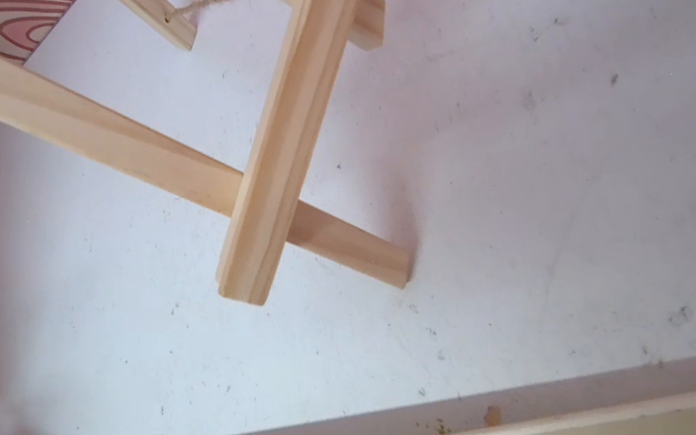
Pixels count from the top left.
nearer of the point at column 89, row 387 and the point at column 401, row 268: the point at column 401, row 268
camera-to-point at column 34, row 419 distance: 34.3 cm
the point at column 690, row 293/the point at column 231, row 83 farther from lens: the point at column 231, row 83
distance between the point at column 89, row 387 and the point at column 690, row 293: 33.9 cm
